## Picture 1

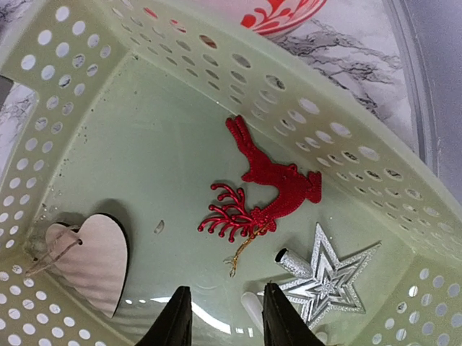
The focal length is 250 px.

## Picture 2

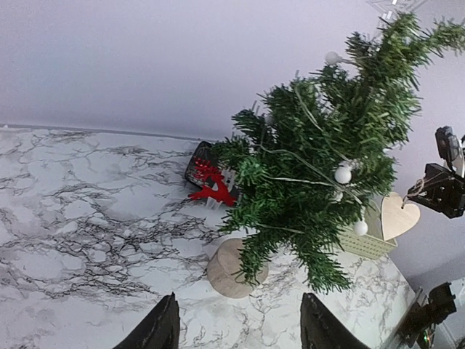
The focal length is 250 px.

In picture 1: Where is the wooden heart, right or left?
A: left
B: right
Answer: A
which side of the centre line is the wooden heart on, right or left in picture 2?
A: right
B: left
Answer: A
